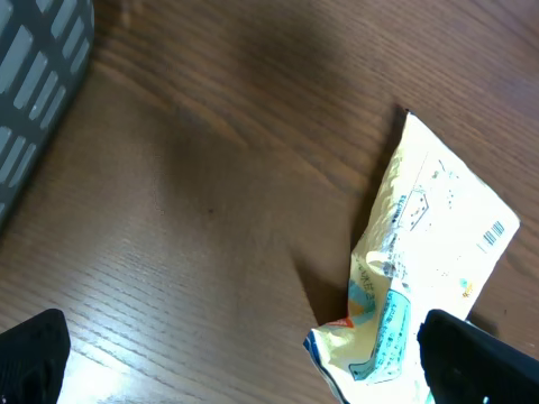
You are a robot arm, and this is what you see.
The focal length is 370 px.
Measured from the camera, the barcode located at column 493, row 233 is 26.3cm away.
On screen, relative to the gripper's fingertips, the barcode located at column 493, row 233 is higher.
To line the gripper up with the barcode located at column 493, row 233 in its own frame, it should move 18.5cm to the right and 6.4cm down.
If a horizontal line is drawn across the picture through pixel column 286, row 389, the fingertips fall above it.
